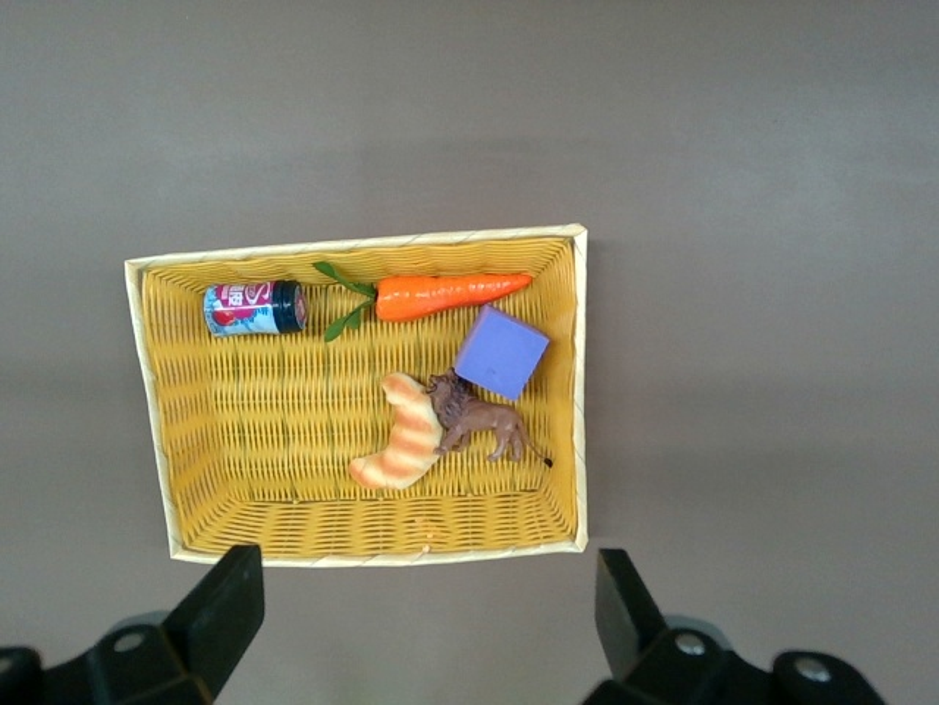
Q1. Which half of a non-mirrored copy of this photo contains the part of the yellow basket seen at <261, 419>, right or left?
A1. Left

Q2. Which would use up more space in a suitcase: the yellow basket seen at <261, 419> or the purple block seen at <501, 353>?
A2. The yellow basket

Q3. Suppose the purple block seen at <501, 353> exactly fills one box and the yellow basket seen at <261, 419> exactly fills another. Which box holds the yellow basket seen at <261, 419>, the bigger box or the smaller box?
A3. The bigger box

